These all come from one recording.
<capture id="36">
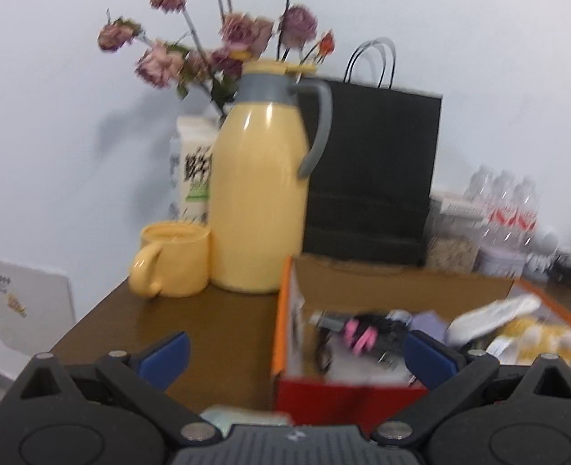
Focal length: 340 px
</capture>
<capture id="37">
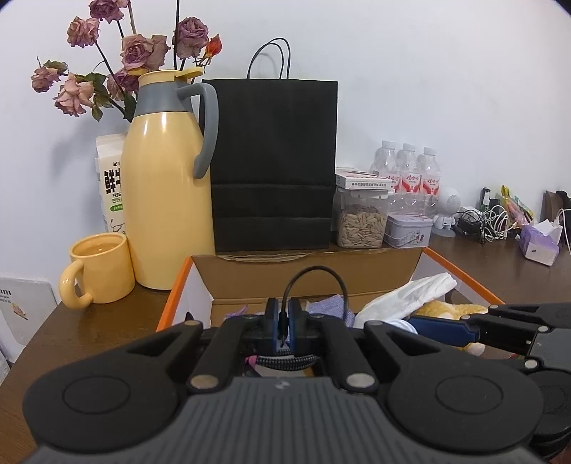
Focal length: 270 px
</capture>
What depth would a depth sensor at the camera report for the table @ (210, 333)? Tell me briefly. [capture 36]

The table @ (210, 333) has a depth from the camera of 13.5in.

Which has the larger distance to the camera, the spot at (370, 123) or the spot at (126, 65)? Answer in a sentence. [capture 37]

Given the spot at (370, 123) and the spot at (126, 65), the farther one from the lens is the spot at (370, 123).

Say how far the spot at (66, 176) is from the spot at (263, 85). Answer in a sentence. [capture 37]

The spot at (66, 176) and the spot at (263, 85) sit about 21.3in from each other.

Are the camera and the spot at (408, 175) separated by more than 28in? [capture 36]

no

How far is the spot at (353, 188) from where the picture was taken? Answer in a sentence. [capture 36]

From where the picture was taken, the spot at (353, 188) is about 22.2in away.

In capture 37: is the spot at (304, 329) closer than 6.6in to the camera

yes

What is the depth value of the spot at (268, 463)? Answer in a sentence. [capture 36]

In camera coordinates, the spot at (268, 463) has a depth of 1.9in.

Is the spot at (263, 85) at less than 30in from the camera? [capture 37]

yes

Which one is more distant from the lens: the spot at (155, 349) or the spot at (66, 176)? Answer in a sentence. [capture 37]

Comparing the spot at (66, 176) and the spot at (155, 349), the more distant object is the spot at (66, 176).

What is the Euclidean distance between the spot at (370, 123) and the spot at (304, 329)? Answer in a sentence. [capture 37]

Measured in 3D, the distance from the spot at (370, 123) to the spot at (304, 329) is 23.4in.

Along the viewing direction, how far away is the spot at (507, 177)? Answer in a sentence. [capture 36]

Looking through the camera, the spot at (507, 177) is about 24.5in away.

